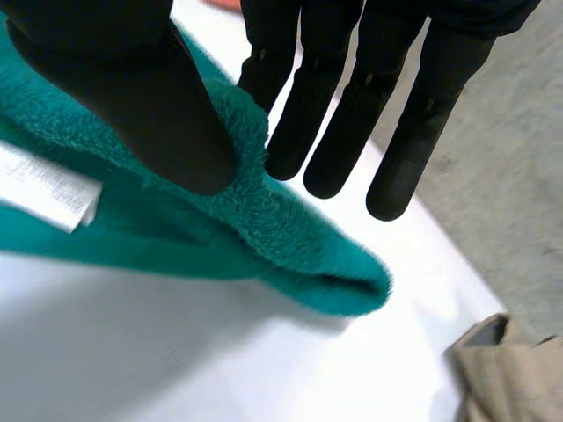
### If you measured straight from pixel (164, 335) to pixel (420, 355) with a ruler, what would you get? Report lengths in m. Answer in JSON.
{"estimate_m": 0.226}

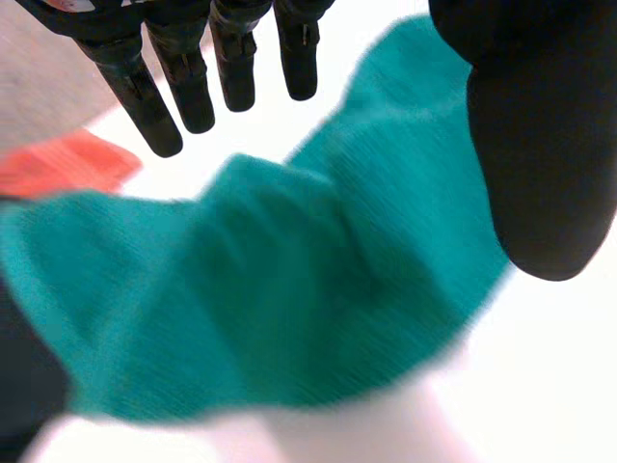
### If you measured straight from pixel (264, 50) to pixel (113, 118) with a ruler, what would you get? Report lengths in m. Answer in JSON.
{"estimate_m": 0.259}

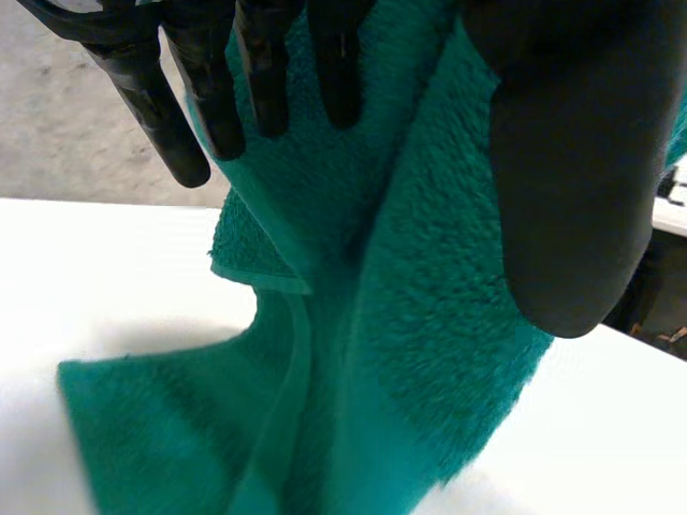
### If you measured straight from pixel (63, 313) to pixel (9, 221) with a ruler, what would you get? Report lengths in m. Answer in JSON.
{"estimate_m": 0.207}

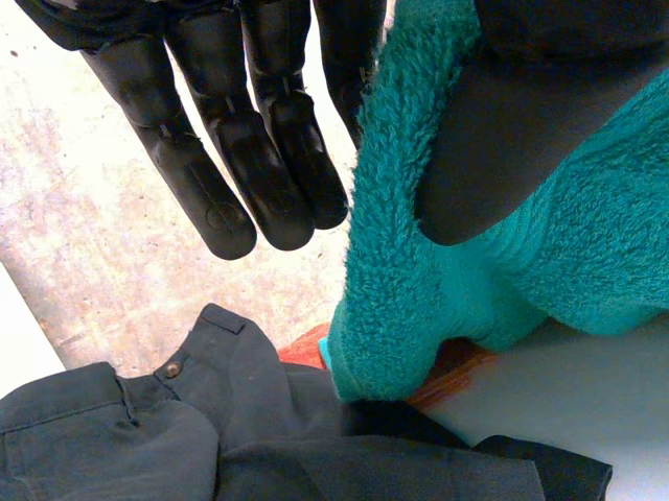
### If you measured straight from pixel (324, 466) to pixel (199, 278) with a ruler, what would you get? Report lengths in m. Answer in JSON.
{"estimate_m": 0.408}

